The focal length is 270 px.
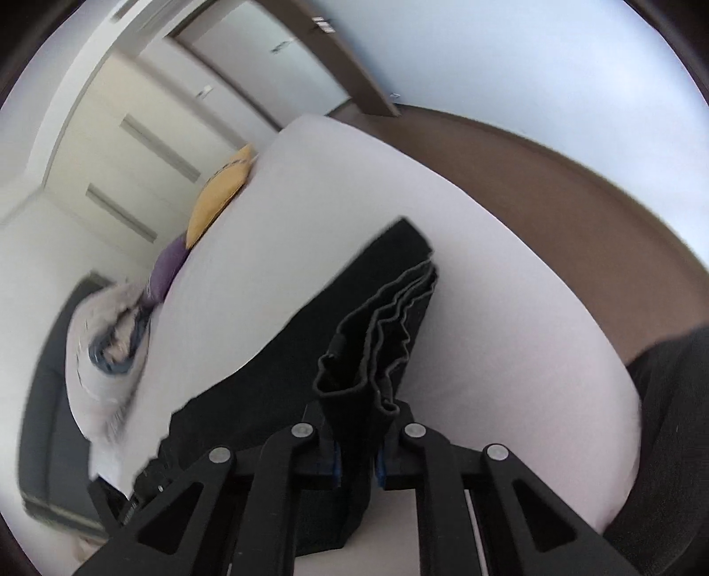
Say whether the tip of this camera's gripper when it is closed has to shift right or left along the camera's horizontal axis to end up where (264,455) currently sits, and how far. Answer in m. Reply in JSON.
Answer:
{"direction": "left", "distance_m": 0.027}

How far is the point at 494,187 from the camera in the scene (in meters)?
1.10

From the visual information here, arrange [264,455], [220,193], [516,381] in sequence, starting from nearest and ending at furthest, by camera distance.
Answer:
[264,455] < [516,381] < [220,193]

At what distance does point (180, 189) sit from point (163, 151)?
0.41 metres

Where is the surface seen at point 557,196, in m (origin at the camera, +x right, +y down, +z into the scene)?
(0.911, -0.496, 0.886)

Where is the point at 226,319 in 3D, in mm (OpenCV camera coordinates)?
(-216, 20, 428)

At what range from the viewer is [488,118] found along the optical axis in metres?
1.30

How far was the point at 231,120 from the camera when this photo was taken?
6.980 ft

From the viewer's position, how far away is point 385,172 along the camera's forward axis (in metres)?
0.36

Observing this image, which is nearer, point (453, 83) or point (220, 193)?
point (220, 193)

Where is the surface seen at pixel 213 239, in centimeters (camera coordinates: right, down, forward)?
(-45.2, -22.3, 78.2)

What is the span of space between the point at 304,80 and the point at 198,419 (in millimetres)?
3670

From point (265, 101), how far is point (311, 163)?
3016 millimetres

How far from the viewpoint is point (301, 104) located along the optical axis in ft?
8.71

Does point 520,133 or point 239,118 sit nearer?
point 520,133

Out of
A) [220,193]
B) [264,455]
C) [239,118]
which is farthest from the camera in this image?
[239,118]

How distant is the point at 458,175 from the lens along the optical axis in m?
1.27

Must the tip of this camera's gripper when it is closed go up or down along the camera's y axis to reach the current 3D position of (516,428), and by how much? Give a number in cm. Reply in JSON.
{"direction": "down", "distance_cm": 3.9}

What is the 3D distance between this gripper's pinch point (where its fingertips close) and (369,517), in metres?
0.11

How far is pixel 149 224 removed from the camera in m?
1.96

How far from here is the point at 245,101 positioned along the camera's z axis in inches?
83.97

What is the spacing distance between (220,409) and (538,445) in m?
0.33

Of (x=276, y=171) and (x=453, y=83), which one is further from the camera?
(x=453, y=83)

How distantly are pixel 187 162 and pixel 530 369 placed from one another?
2654 mm

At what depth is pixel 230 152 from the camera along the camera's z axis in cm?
195.2

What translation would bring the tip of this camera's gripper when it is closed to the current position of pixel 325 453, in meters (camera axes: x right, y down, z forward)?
(-0.009, 0.008, -0.055)

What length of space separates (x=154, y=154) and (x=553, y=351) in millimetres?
2759
